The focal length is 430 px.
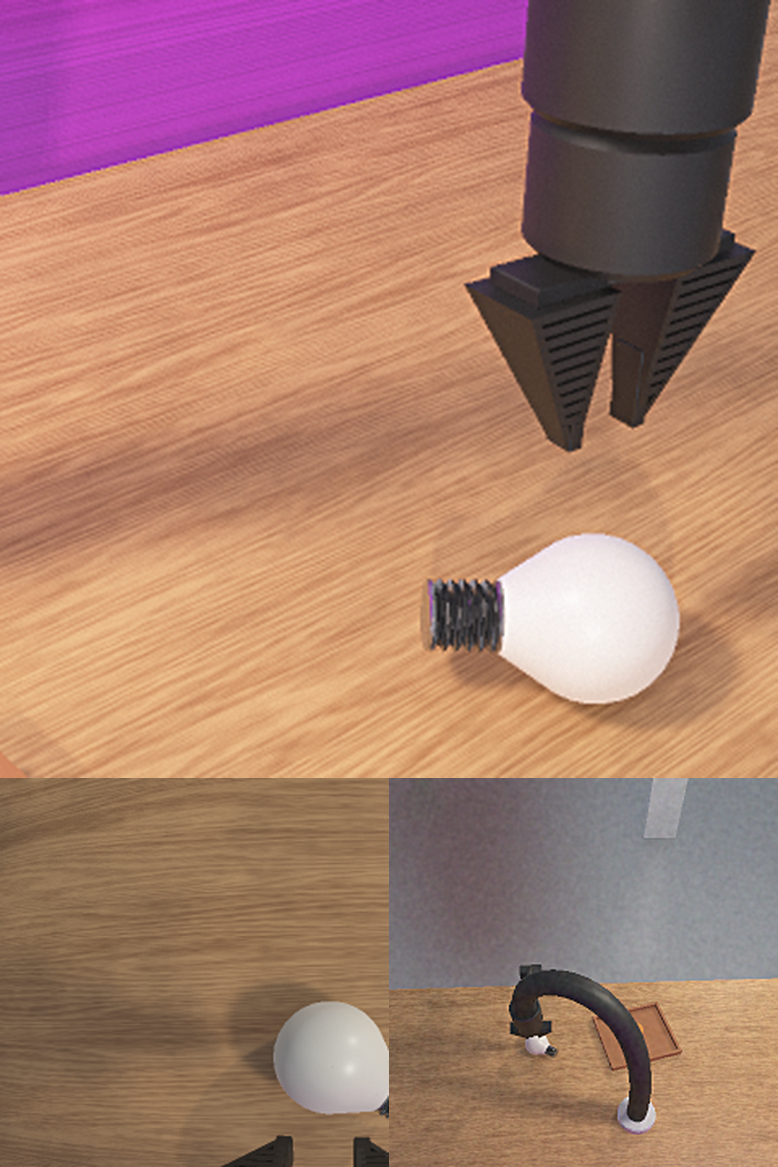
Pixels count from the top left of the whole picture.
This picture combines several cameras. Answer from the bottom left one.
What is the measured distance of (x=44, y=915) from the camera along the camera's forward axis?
0.975 feet

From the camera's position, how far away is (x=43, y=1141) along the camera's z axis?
29.9 centimetres

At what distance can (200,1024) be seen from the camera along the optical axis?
26.0 centimetres

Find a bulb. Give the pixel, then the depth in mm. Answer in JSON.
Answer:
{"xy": [345, 1067], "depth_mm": 179}

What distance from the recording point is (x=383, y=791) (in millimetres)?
229

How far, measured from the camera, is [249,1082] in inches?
9.89

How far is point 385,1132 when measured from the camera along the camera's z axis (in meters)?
0.226

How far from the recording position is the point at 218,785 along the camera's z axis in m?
0.261

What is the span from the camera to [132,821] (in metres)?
0.278
